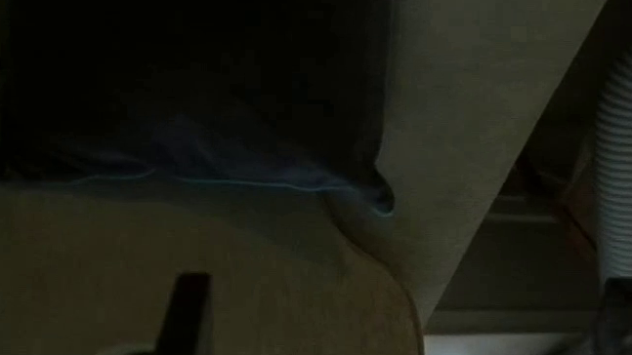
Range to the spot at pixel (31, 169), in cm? Depth: 73.5 cm.
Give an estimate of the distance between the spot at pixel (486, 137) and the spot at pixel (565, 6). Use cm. About 15.8 cm.
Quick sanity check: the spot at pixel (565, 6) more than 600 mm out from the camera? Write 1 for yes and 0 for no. 1
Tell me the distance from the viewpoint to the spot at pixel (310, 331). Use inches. Roughly 30.6 in from the viewpoint.
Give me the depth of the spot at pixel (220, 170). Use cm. It's roughly 72.8 cm from the lens.
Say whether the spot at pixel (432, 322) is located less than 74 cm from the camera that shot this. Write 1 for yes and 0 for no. 0
